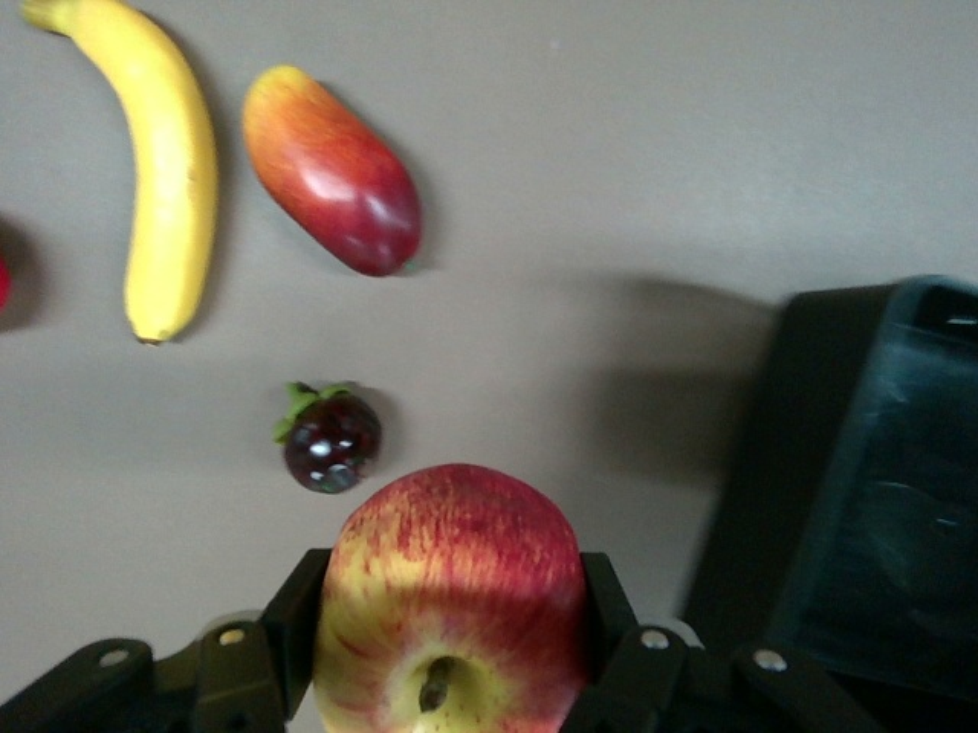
In this image, which is closer: the banana or the apple at (453, 614)?
Answer:
the apple
Not the length, the width: how wide is the small dark fruit at (330, 431)?
Answer:
roughly 2.5 inches
The small dark fruit at (330, 431) — depth?
Answer:
roughly 13.3 inches
